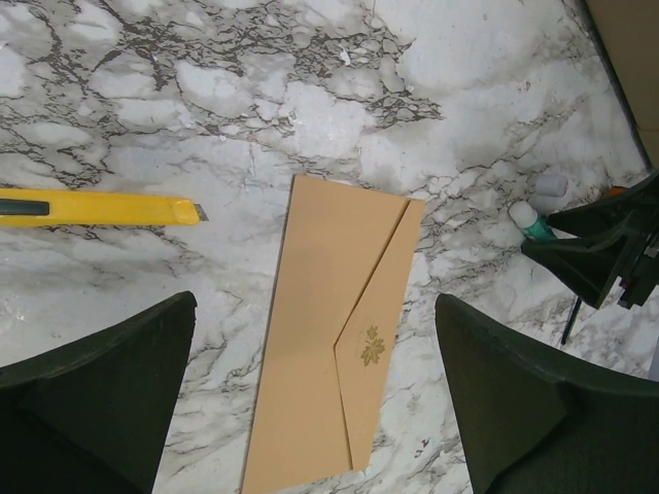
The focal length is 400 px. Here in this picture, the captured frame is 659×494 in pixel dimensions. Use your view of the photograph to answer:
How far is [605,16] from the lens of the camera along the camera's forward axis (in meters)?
0.345

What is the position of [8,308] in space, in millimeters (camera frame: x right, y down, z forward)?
(-148, 26, 182)

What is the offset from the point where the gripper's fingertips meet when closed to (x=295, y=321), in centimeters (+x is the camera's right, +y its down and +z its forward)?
(-1.8, 2.7, 11.5)

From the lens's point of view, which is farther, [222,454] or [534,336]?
[534,336]

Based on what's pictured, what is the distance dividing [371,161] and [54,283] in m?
0.193

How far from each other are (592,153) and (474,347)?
0.408 meters

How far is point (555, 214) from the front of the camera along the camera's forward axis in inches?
15.04

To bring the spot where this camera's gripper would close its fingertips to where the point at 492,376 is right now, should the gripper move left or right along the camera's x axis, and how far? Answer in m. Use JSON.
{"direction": "right", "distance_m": 0.046}

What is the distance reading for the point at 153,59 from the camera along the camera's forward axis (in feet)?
0.626

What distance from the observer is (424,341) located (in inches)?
13.40

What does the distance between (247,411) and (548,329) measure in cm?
35.2

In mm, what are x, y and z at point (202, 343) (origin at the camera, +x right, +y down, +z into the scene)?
(-76, 53, 236)

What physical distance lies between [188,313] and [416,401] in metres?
0.268

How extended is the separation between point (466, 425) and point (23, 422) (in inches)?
4.14

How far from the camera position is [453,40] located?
0.939 ft

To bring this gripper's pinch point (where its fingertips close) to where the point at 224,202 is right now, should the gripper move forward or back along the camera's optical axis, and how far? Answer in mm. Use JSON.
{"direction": "forward", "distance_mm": 75}

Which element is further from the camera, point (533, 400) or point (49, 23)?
point (49, 23)

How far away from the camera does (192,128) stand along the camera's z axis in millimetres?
207

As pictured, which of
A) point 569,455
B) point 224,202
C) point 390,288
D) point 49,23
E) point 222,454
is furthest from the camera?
point 390,288

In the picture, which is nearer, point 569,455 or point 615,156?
point 569,455

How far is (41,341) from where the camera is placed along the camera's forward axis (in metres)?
0.192

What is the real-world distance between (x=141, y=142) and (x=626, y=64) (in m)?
0.431

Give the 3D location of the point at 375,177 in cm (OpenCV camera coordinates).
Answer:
(2.9, -5.1, 27.6)

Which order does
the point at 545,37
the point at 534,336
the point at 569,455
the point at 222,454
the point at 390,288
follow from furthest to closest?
1. the point at 534,336
2. the point at 545,37
3. the point at 390,288
4. the point at 222,454
5. the point at 569,455

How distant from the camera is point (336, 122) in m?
0.251

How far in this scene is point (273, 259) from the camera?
9.76 inches

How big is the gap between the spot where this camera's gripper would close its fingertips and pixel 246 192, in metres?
0.105
